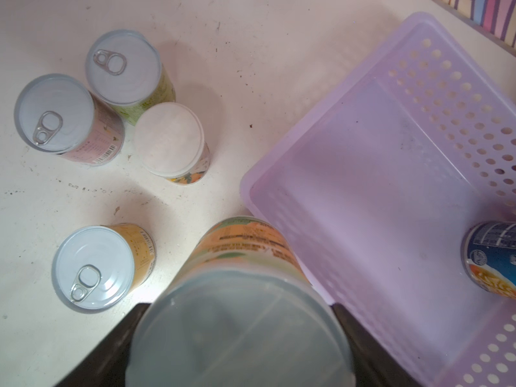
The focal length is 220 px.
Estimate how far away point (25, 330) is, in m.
0.248
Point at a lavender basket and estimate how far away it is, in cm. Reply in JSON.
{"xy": [467, 127], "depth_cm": 24.8}
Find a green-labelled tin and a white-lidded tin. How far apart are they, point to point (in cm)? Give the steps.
Green-labelled tin: at (124, 67), depth ~ 21.8 cm
White-lidded tin: at (168, 144), depth ~ 20.0 cm
Gap across the image ~ 9.1 cm
Depth gap = 21.8 - 20.0 = 1.8 cm
Total distance = sqrt(gap across the image**2 + depth gap**2) = sqrt(9.1**2 + 1.8**2) = 9.3 cm
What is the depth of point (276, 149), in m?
0.197
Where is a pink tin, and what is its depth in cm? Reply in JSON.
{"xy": [61, 117], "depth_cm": 21.0}
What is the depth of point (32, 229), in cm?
25.6
